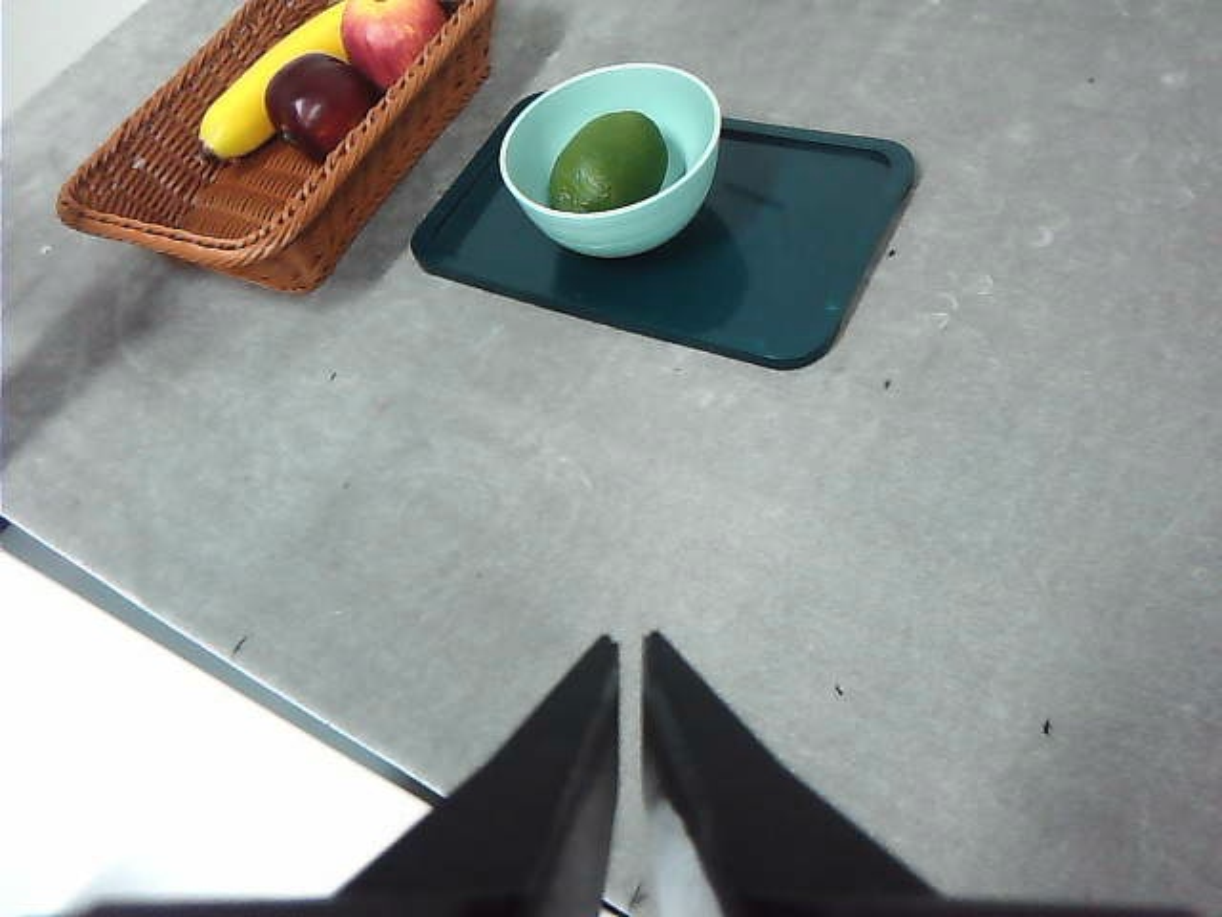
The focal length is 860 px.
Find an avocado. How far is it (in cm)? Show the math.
Location: (606, 161)
Edges: (556, 162), (667, 162)
Size in pixels = 667 - 556 = 111 px
Real size: about 5.9 cm
Distance from the camera = focal length * real size / size in pixels = 860 * 5.9 / 111 = 45.7 cm
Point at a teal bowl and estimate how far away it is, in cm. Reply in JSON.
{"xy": [611, 216], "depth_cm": 42.3}
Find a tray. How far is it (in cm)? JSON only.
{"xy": [781, 247], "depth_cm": 46.6}
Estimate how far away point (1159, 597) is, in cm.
33.3
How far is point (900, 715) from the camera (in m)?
0.329
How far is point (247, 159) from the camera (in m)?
0.599
